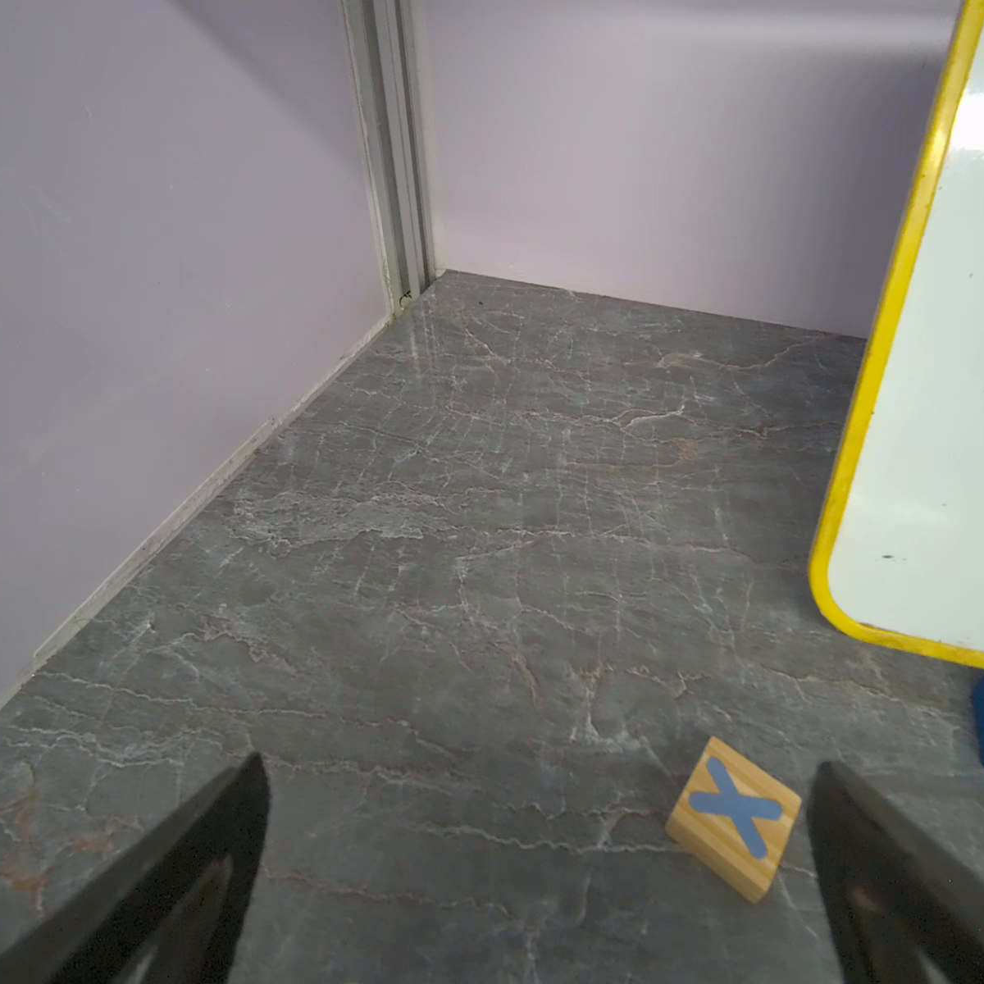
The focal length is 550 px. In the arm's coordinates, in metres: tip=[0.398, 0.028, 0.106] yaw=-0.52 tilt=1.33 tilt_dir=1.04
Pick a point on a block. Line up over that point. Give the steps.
Block: at (735, 811)
Where the gripper would land: (513, 944)
Offset right in the image ~ 0.067 m
Offset up in the image ~ 0.027 m
Image right, in the arm's axes = (cos(yaw), sin(yaw)) = (cos(-0.52), sin(-0.52)) = (0.868, -0.497)
Image up, in the arm's axes = (-sin(yaw), cos(yaw)) = (0.497, 0.868)
Move = offset right * image right + offset up * image up = 0.067 * (0.868, -0.497) + 0.027 * (0.497, 0.868) = (0.072, -0.010) m
New position = tip + move = (0.398, 0.028) + (0.072, -0.010) = (0.470, 0.018) m
Distance to move = sqrt(0.072**2 + (-0.010)**2) = 0.073 m
Lined up before moving (within 0.02 m)? 0.073 >= 0.02, so no
